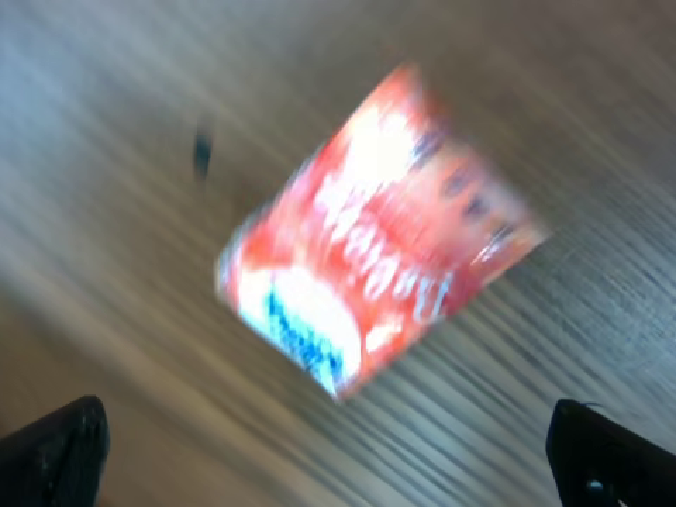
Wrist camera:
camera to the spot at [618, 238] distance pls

12.9 centimeters, roughly.

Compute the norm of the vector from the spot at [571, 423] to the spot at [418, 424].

Close to 8.7 centimeters.

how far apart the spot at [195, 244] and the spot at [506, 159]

My estimate is 10.0 centimeters.

